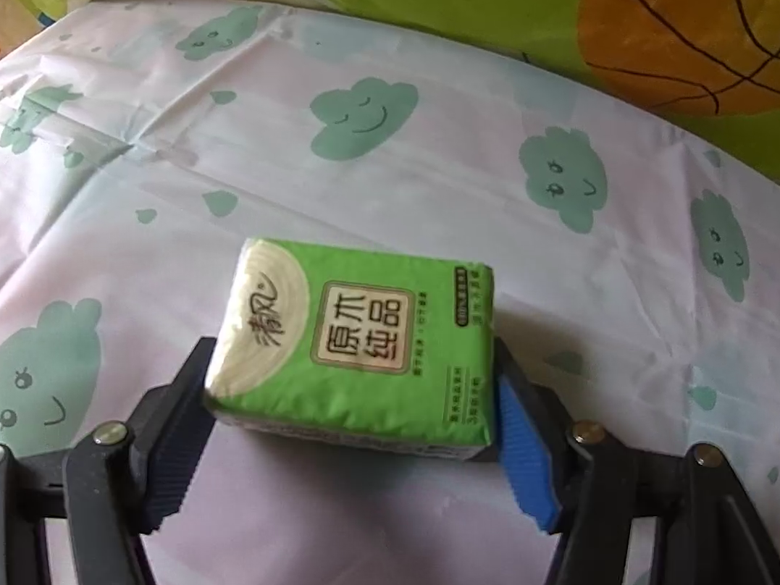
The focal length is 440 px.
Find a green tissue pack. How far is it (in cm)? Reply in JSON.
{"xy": [335, 343], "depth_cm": 9.9}
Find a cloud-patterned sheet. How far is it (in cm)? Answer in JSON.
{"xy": [42, 255], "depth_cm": 14.2}
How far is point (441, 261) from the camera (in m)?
0.113
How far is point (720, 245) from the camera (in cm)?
15.8
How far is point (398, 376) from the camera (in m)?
0.094
